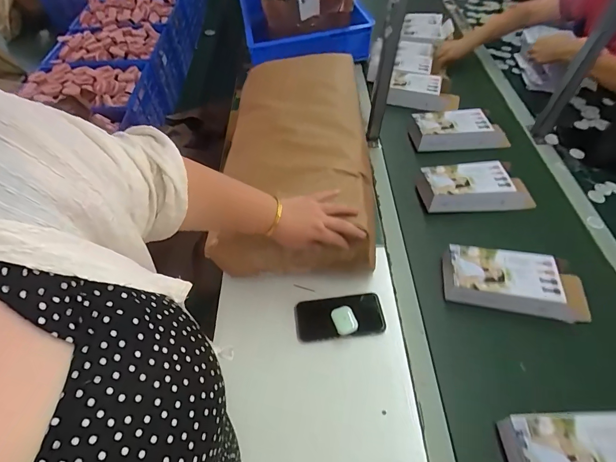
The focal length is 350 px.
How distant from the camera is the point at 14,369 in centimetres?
17.8

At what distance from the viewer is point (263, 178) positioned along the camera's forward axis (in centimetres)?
70.1

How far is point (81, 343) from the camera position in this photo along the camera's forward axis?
0.213 meters

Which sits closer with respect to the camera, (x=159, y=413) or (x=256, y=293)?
(x=159, y=413)

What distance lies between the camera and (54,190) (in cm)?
22.6

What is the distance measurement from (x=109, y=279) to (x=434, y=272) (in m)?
0.673

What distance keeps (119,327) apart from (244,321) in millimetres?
416

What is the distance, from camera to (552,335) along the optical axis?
2.124 ft

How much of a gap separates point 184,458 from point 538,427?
1.651ft

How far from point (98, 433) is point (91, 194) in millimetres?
166

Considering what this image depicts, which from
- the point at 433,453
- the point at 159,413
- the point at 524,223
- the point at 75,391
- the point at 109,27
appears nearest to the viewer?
the point at 75,391

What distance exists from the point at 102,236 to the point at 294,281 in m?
0.449

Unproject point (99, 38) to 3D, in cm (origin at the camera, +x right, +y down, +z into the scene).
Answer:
(-101.7, -94.1, 164.7)

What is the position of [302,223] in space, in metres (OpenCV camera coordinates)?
(-0.010, -0.013, 0.563)

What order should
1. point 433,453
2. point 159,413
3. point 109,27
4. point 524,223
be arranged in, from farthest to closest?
1. point 109,27
2. point 524,223
3. point 433,453
4. point 159,413

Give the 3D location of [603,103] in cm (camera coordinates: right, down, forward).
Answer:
(81.5, -35.3, 99.6)

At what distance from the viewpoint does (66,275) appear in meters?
0.214

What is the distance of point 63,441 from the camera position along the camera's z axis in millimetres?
188

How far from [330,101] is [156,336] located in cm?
67.5

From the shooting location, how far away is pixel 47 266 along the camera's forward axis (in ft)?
0.667

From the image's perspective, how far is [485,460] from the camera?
0.694 m

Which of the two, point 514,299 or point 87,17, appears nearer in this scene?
point 514,299

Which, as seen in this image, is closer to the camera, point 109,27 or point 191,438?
point 191,438
